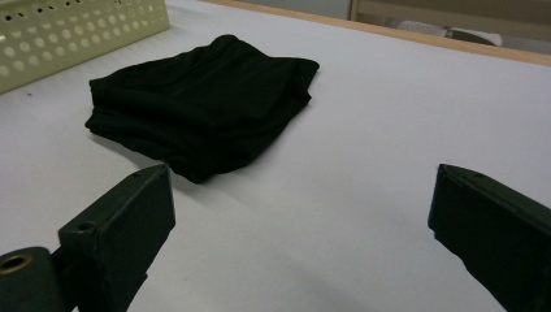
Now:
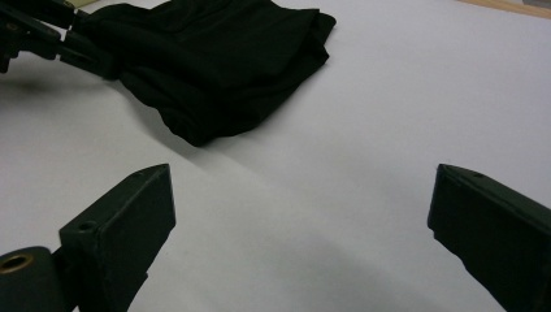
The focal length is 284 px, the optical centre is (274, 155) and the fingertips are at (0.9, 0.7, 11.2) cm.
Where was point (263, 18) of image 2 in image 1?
[251, 67]
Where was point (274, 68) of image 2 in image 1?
[264, 110]
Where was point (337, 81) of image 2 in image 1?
[320, 120]
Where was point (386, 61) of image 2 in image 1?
[365, 101]
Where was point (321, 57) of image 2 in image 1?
[304, 99]
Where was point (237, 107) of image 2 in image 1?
[231, 146]
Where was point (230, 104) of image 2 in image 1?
[226, 144]
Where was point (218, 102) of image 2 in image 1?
[215, 142]
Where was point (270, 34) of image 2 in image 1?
[260, 80]
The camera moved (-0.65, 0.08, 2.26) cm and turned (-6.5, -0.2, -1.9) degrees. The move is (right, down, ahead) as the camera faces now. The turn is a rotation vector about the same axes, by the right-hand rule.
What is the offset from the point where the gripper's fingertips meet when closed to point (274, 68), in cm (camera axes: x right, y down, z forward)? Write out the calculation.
Match in image 1: (264, 110)
Lens distortion: small
With the camera's turn undone = (264, 110) rotated by (6.5, 0.2, 1.9) degrees = (267, 76)
Parallax in y = 76 - 68 = 8 px, too small to triangulate
Estimated depth ≈ 21.7 cm
Right of the camera = (x - centre x) * depth / focal length = (274 - 274) * 21.7 / 284 = 0.0 cm
Down from the camera = (y - centre y) * depth / focal length = (68 - 155) * 21.7 / 284 = -6.6 cm
From the fingertips = (right, down, depth) - fingertips = (0.0, -6.6, 21.7) - (0.9, 0.7, 11.2) = (-0.9, -7.3, 10.5) cm
Between the fingers? no
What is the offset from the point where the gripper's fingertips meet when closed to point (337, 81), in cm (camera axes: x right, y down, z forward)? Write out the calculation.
Match in image 1: (320, 120)
Lens distortion: small
With the camera's turn undone = (320, 120) rotated by (6.5, 0.2, 1.9) degrees = (324, 88)
Parallax in x = 324 - 337 = -13 px
Pixels from centre = 324 - 274 = 50 px
Depth = (focal length * move right - pixels from centre * move ahead) / parallax = (284 * (-0.65) - 50 * 2.26) / (-13) = (-184.6 - 113) / (-13) = -297.6 / (-13) = 22.9 cm
Right of the camera = (x - centre x) * depth / focal length = (337 - 274) * 22.9 / 284 = 5.1 cm
Down from the camera = (y - centre y) * depth / focal length = (81 - 155) * 22.9 / 284 = -6.0 cm
From the fingertips = (right, down, depth) - fingertips = (5.1, -6.0, 22.9) - (0.9, 0.7, 11.2) = (4.2, -6.7, 11.7) cm
Between the fingers? no
